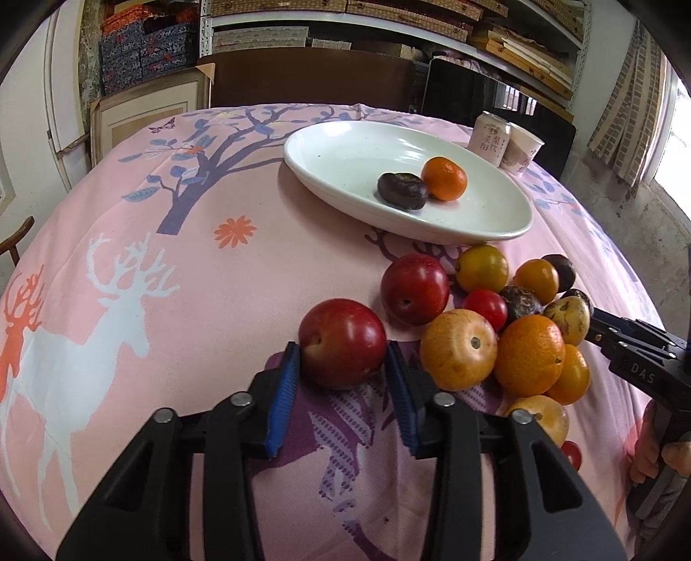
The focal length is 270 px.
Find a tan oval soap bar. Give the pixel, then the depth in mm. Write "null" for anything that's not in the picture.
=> null
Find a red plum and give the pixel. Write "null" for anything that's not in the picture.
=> x=343, y=343
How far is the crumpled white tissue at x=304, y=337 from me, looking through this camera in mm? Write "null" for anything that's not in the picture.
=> null
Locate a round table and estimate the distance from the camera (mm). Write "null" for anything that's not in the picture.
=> x=129, y=241, 166 millimeters
